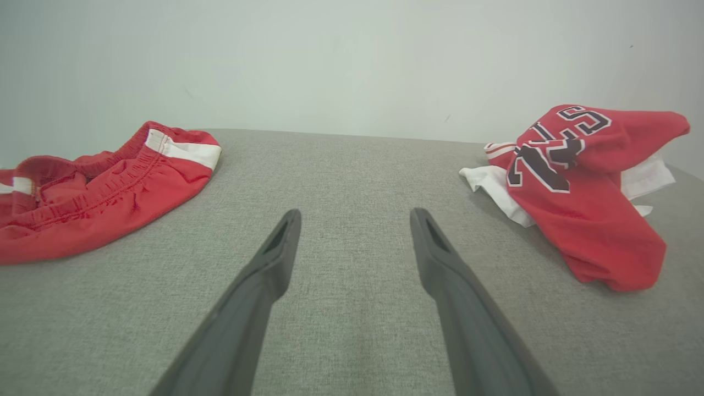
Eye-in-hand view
pixel (x=652, y=179) observed depth: 26.5 cm
shallower of pixel (x=458, y=190) and pixel (x=262, y=92): pixel (x=458, y=190)
pixel (x=203, y=93) rearward offset from pixel (x=535, y=265): 37.4 cm
